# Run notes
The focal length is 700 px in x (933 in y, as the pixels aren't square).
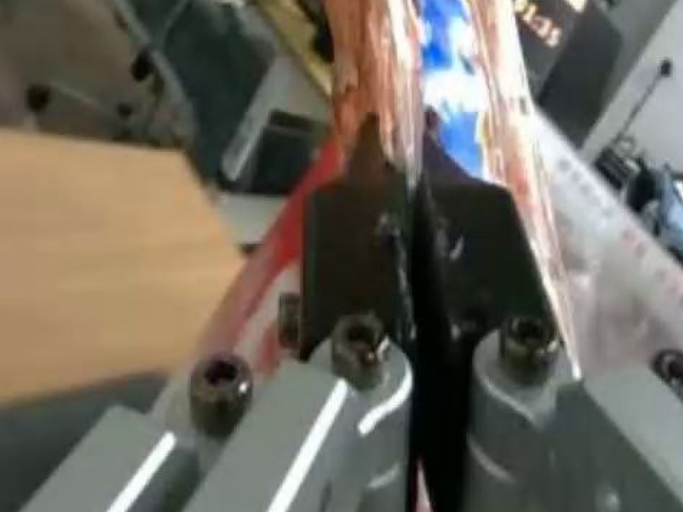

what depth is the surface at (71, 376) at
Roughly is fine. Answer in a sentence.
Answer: The surface at (71, 376) sits about 57 centimetres away.
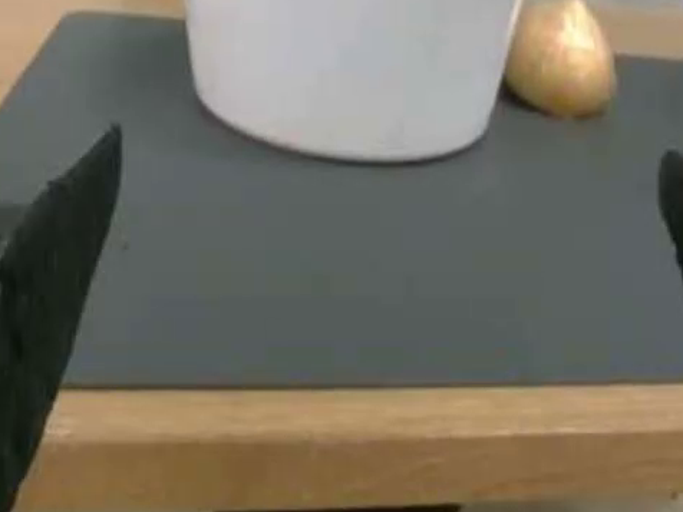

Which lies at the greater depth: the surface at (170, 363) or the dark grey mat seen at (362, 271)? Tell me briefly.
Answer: Probably the dark grey mat seen at (362, 271).
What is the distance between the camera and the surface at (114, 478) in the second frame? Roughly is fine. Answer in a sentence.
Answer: I'd estimate 23 centimetres.
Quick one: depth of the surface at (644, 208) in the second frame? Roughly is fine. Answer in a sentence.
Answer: It's roughly 38 centimetres from the lens.
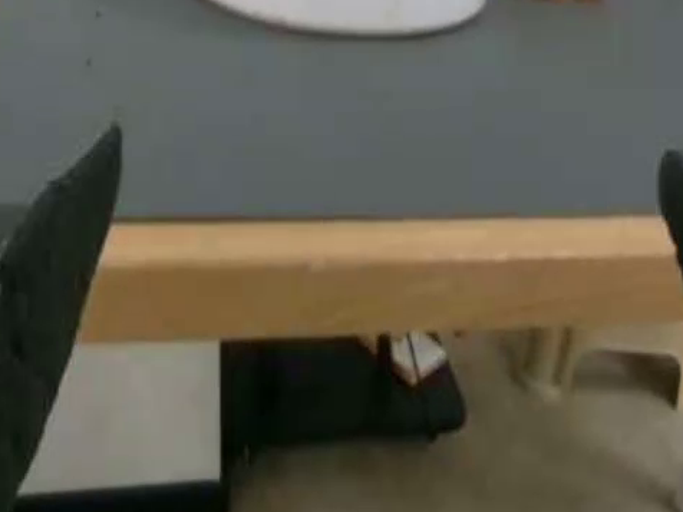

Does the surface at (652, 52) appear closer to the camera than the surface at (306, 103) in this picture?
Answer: Nope.
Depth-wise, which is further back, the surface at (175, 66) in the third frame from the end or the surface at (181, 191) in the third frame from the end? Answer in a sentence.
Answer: The surface at (175, 66) in the third frame from the end is deeper.
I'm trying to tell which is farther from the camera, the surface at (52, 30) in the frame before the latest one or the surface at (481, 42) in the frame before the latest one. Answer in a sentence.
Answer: It would be the surface at (52, 30) in the frame before the latest one.
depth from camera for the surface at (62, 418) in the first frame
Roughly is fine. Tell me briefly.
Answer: Maybe 53 centimetres.
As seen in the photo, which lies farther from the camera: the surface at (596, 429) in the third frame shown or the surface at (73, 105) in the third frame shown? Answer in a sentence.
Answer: The surface at (596, 429) in the third frame shown is further.
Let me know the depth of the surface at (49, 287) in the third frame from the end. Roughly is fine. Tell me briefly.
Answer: 61 centimetres from the camera.
